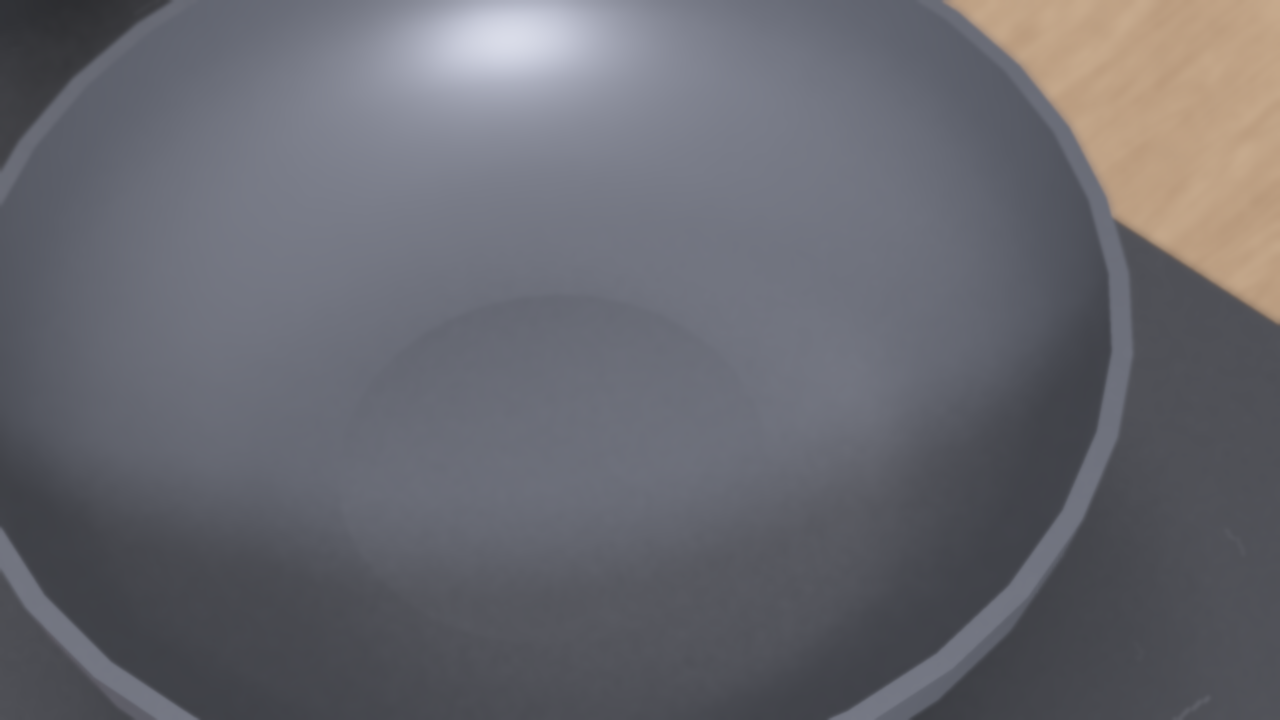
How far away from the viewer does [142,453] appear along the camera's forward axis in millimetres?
378

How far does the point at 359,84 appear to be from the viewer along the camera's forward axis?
415 millimetres

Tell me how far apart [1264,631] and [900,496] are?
0.06 m

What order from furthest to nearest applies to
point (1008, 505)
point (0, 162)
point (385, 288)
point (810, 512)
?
point (0, 162) → point (385, 288) → point (810, 512) → point (1008, 505)

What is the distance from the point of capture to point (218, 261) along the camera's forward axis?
0.40 meters

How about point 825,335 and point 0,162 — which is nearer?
point 825,335

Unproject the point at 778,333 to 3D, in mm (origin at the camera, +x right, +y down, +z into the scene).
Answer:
(24, -5, 403)

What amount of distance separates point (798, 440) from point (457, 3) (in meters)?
0.10

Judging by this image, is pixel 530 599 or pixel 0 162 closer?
pixel 530 599

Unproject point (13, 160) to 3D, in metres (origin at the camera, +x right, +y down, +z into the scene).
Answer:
(-0.098, -0.031, 0.371)

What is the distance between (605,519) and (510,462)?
0.064ft

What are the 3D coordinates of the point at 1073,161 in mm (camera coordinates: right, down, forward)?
(67, -31, 366)

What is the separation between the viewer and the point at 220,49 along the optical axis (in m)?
0.40

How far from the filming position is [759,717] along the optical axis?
1.142 feet

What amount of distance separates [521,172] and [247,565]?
9.0 cm

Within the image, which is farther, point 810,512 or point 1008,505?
point 810,512

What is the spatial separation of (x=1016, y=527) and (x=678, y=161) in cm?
10.3

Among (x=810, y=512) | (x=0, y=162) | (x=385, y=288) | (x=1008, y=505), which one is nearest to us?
(x=1008, y=505)

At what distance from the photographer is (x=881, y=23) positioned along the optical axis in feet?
1.30

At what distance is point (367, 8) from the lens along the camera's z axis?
412mm

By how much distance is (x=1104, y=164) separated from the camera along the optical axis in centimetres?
156.4

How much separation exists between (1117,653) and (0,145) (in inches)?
8.82

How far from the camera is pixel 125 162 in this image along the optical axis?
0.39 metres
